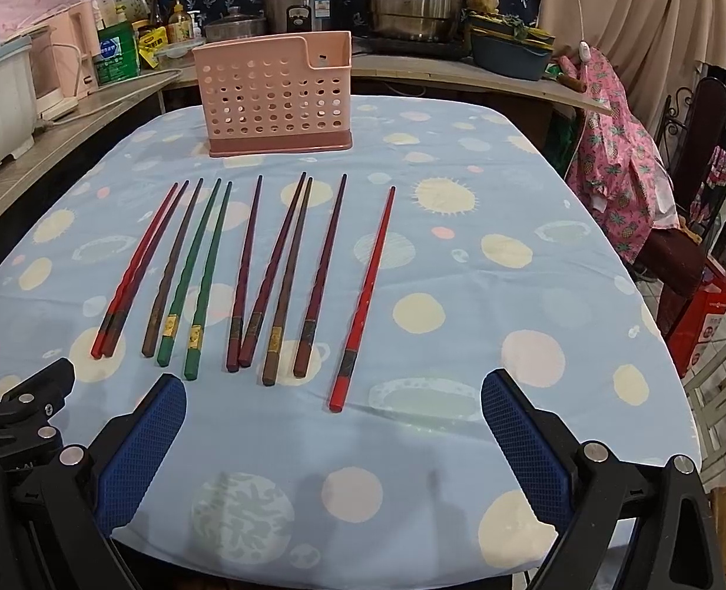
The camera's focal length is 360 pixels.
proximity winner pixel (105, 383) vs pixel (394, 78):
pixel (105, 383)
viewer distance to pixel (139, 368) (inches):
8
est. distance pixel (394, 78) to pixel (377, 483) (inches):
30
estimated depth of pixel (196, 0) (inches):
36
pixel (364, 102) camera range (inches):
22
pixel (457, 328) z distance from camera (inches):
9
